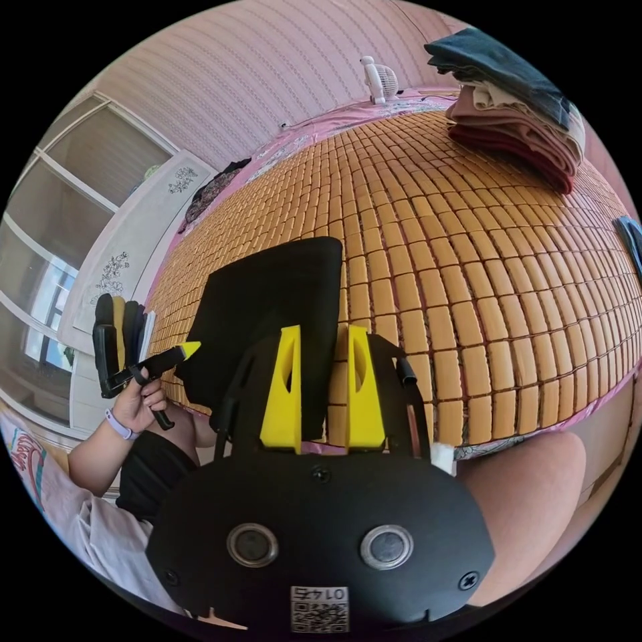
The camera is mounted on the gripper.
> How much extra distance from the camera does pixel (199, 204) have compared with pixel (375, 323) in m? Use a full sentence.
The range offset of pixel (199, 204) beyond pixel (375, 323) is 0.723 metres.
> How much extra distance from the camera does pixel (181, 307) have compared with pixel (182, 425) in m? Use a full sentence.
The range offset of pixel (181, 307) beyond pixel (182, 425) is 0.076 metres.
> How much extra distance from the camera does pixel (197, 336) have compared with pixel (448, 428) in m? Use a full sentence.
The range offset of pixel (197, 336) beyond pixel (448, 428) is 0.181 metres.
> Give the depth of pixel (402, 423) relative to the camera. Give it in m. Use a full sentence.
The range from the camera to pixel (402, 423) is 0.062 metres.
